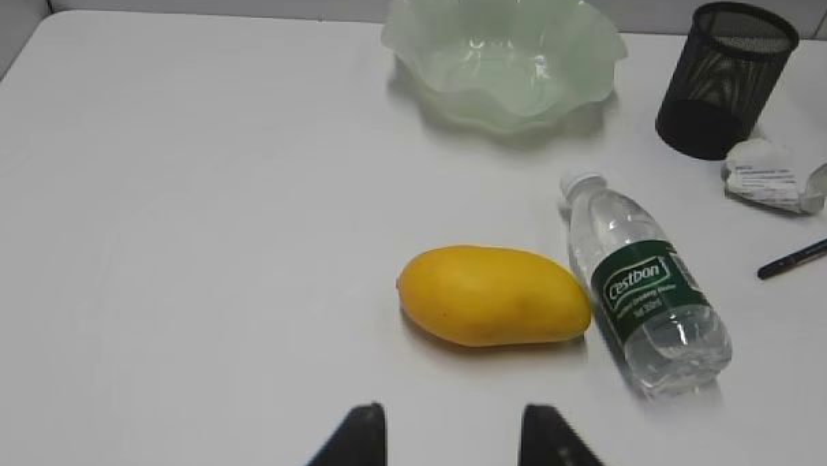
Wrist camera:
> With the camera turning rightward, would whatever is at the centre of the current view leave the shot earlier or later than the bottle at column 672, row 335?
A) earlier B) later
A) earlier
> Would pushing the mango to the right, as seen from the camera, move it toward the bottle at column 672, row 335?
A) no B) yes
B) yes
